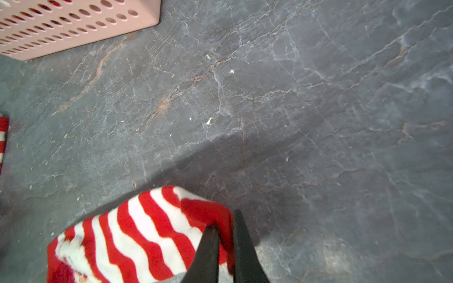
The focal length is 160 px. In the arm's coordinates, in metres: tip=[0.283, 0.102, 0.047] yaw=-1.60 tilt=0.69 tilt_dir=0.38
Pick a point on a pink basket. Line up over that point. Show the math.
Pink basket: pixel (43, 27)
Spot straight below the gripper: (223, 227)
Gap right in the picture ≈ -0.216 m
Gap up in the picture ≈ 0.178 m
Picture right, in the arm's axes = (cos(yaw), sin(yaw)) = (cos(-1.60), sin(-1.60)) = (-0.029, -1.000)
Picture up, in the arm's axes = (-sin(yaw), cos(yaw)) = (1.000, -0.029)
Move = gap right * picture right + gap up * picture up = -0.216 * (-0.029, -1.000) + 0.178 * (1.000, -0.029) = (0.184, 0.211) m
Goal = tip + move = (0.283, 0.102) + (0.184, 0.211) = (0.467, 0.313) m
Length of the move = sqrt(0.184^2 + 0.211^2) = 0.280 m
Lined up before the move (within 0.02 m)? 0.280 >= 0.02, so no
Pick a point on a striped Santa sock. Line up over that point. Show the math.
Striped Santa sock: pixel (136, 244)
Spot straight below the gripper: (223, 227)
Gap right in the picture ≈ -0.097 m
Gap up in the picture ≈ -0.036 m
Picture right, in the arm's axes = (cos(yaw), sin(yaw)) = (cos(-1.60), sin(-1.60)) = (-0.029, -1.000)
Picture up, in the arm's axes = (-sin(yaw), cos(yaw)) = (1.000, -0.029)
Move = gap right * picture right + gap up * picture up = -0.097 * (-0.029, -1.000) + (-0.036) * (1.000, -0.029) = (-0.033, 0.098) m
Goal = tip + move = (0.283, 0.102) + (-0.033, 0.098) = (0.250, 0.200) m
Length of the move = sqrt((-0.033)^2 + 0.098^2) = 0.103 m
Lined up before the move (within 0.02 m)? 0.103 >= 0.02, so no
